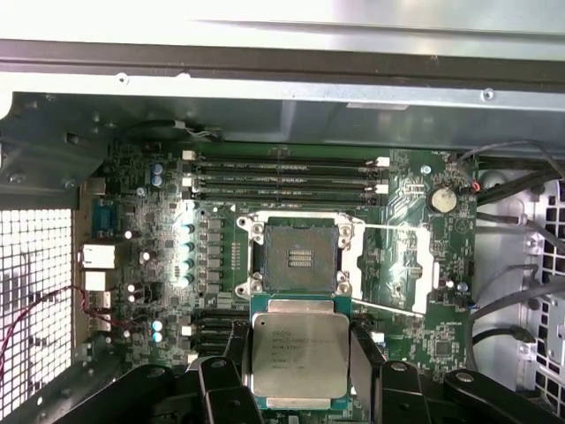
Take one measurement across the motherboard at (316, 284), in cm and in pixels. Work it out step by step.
Physical span ≈ 28.9 cm
Opposite edges: (114, 275), (469, 292)
Span in pixels = √((469 - 114)² + (292 - 275)²) = 355 px
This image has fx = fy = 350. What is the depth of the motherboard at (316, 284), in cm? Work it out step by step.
Distance from the camera = focal length × physical span / span in pixels = 350 × 28.9 / 355 = 28.5 cm
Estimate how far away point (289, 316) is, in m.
0.151
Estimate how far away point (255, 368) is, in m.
0.151
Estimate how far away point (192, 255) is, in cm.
28.4
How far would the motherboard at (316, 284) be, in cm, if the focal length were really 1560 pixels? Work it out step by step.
Distance from the camera = focal length × physical span / span in pixels = 1560 × 28.9 / 355 = 127.0 cm
